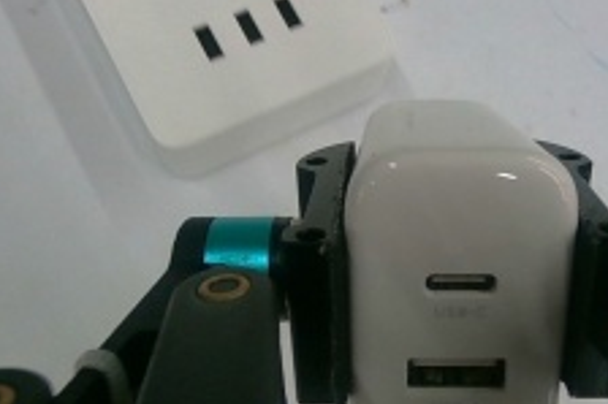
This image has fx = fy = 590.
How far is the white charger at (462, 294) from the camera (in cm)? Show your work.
True span ≈ 3.2 cm
Opposite edges: (351, 294), (565, 294)
Span in pixels = 565 - 351 = 214 px
Depth = focal length × true span / span in pixels = 590 × 3.2 / 214 = 8.8 cm
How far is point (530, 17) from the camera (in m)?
0.25
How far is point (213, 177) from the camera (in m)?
0.21
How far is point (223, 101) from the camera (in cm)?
18.3
